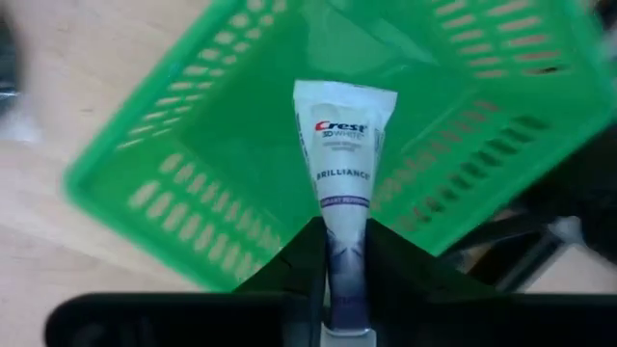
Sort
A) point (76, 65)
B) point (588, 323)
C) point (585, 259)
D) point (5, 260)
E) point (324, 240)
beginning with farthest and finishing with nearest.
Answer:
point (585, 259) → point (5, 260) → point (76, 65) → point (324, 240) → point (588, 323)

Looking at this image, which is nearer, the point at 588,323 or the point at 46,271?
the point at 588,323

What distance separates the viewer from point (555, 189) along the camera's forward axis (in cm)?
13.7

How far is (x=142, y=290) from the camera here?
17.2cm

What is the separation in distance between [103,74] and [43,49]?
0.071 ft

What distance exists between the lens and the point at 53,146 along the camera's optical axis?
13.5 centimetres

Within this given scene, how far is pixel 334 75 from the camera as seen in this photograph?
0.494 ft

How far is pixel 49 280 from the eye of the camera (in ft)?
0.522

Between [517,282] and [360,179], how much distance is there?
17.8cm

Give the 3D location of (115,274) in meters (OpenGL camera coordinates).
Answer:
(-0.104, -0.052, -0.165)

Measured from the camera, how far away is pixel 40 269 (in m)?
0.156

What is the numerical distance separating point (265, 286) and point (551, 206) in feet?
0.482

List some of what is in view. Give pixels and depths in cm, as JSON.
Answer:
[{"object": "toothpaste tube", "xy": [344, 145], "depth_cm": 9.6}]

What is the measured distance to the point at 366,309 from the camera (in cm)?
8.7

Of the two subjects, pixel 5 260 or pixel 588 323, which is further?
pixel 5 260

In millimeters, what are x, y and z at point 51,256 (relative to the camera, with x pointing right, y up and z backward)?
(-129, -40, -155)

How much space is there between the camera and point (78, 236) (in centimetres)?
15.3
